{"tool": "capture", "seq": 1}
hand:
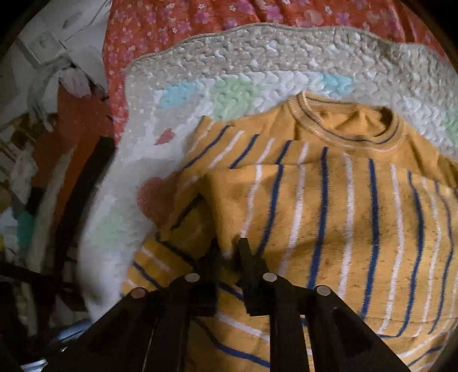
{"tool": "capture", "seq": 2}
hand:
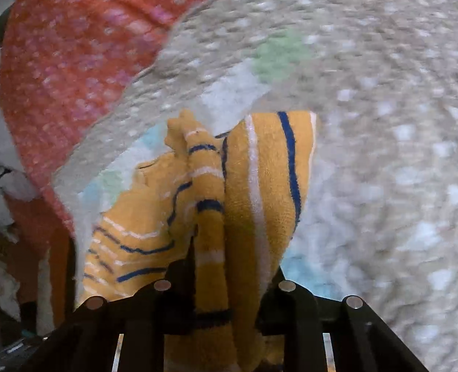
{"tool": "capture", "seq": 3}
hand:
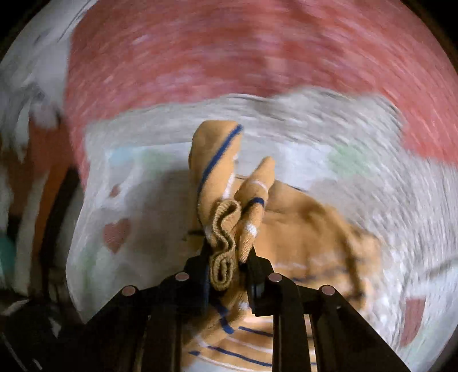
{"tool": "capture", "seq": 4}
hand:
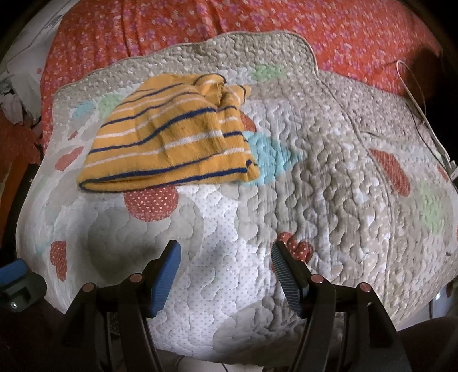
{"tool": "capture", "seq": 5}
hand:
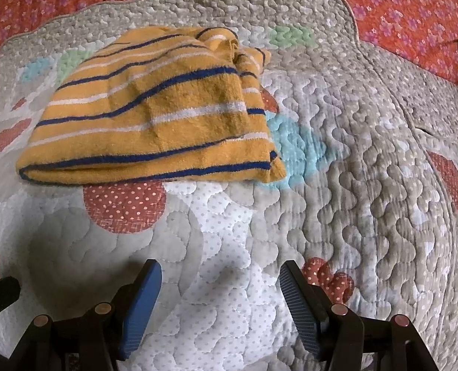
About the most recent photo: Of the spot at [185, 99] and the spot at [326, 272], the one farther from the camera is the spot at [326, 272].
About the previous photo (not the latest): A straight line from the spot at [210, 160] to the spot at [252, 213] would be 71 mm long.
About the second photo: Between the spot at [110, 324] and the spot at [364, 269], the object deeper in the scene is the spot at [364, 269].
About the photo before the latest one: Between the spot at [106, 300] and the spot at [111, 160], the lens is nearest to the spot at [106, 300].
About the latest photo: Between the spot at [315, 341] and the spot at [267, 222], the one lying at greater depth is the spot at [267, 222].
